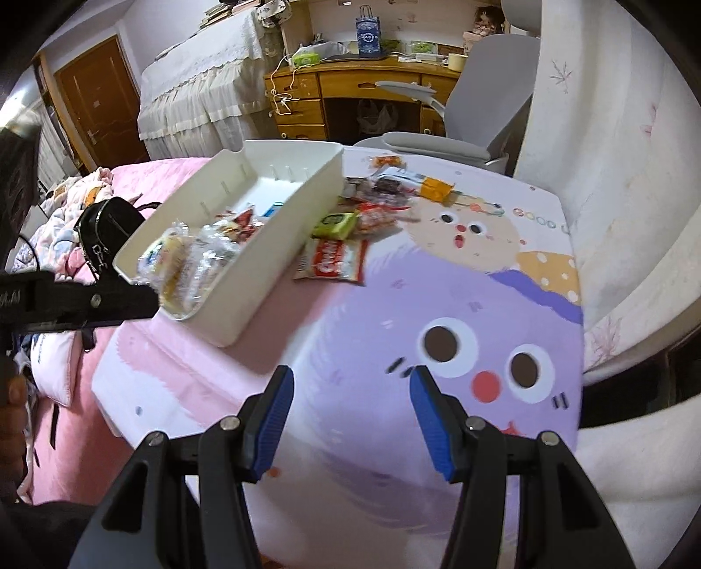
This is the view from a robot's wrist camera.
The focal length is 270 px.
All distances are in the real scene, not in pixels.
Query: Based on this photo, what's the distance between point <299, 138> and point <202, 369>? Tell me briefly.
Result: 57.7 inches or so.
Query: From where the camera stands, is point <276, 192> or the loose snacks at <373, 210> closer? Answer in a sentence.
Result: It looks like the loose snacks at <373, 210> is nearer.
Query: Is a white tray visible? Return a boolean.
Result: true
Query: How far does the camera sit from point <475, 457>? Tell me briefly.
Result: Looks like 2.4 inches.
